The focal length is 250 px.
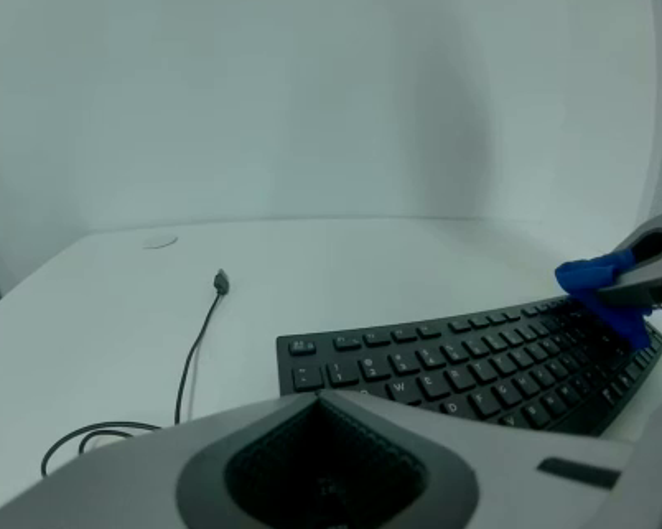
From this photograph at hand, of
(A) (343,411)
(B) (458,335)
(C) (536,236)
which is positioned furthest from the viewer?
(C) (536,236)

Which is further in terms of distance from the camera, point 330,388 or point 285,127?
point 285,127

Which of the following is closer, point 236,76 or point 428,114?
point 236,76

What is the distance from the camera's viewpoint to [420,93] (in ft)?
1.326

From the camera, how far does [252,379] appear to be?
148mm

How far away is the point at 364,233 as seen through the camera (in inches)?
16.03

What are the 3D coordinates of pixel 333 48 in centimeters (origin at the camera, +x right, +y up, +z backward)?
(0.7, 36.2, -34.2)

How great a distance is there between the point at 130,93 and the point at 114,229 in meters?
0.247

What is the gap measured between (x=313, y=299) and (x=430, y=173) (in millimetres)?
397

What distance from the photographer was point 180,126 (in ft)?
1.127

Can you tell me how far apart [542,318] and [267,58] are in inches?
19.68

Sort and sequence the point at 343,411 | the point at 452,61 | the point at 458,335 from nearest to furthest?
the point at 343,411, the point at 458,335, the point at 452,61

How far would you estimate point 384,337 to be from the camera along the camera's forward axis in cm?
15.1

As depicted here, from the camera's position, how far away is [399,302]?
23.6 centimetres

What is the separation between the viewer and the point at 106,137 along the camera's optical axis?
310 mm

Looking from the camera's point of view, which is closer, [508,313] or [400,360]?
[400,360]

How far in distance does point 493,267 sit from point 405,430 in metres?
0.328

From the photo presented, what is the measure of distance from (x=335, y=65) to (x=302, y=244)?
1.024 ft

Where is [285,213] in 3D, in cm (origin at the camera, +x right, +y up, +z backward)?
(-8.4, 9.6, -45.4)

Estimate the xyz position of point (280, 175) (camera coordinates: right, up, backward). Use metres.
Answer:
(-0.088, 0.158, -0.422)

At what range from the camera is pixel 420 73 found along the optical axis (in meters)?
0.386

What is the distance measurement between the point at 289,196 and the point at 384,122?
0.732 ft

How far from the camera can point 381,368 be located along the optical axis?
0.129 m
